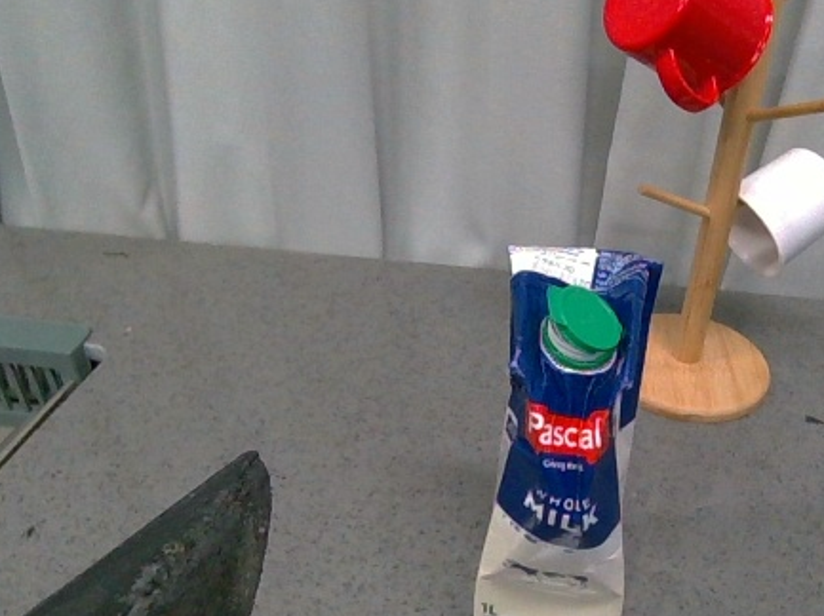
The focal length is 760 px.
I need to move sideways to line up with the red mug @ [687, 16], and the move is 3.3 in to the right.
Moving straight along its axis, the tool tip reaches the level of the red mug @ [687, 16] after 13.8 in.
